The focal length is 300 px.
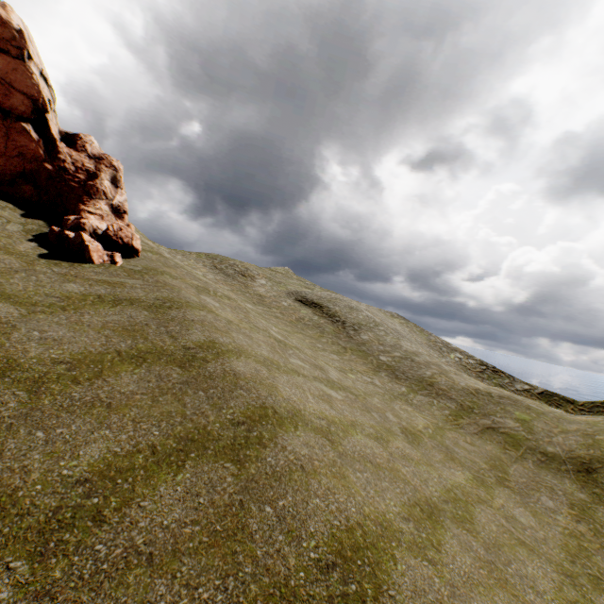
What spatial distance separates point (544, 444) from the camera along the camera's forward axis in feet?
54.5

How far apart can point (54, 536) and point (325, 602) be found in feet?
13.1

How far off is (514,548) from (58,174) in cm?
2326

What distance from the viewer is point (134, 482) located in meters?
5.14

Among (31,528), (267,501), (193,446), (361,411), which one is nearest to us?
(31,528)

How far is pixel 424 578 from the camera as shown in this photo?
562 centimetres

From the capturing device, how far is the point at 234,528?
4.98 metres

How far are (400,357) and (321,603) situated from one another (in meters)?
22.5

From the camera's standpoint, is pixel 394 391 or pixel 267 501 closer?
pixel 267 501

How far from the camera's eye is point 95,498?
4.75 m

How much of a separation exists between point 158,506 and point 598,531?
15505 millimetres

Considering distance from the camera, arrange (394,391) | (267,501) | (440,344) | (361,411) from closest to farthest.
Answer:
(267,501) → (361,411) → (394,391) → (440,344)

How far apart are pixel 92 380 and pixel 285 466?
15.4ft

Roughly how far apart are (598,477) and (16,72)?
31.8 meters

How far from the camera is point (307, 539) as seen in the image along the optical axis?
5203 mm

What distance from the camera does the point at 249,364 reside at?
9.75m

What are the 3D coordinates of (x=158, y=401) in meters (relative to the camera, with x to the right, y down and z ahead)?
(-3.29, 2.27, 6.90)

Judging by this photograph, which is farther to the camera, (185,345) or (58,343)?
(185,345)

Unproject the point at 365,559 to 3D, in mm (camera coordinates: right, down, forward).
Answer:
(1107, 4467, 5246)

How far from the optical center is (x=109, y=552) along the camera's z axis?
13.9 ft

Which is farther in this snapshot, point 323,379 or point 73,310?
point 323,379

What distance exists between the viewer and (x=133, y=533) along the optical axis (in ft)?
14.8

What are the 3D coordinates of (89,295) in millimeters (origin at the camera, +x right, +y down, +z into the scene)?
(-6865, -198, 9742)
